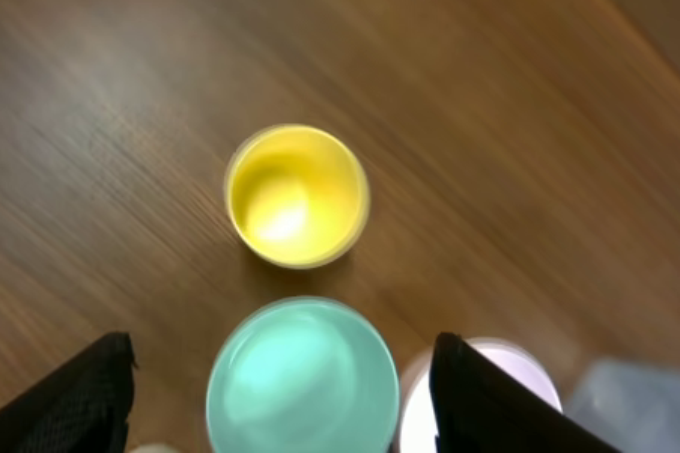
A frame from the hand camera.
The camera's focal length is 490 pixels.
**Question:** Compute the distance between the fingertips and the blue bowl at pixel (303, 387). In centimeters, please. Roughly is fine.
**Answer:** 26 cm, roughly.

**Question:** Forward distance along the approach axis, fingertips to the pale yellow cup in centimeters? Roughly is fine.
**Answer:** That'd be 23 cm.

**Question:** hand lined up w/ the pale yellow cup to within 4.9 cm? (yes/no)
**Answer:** no

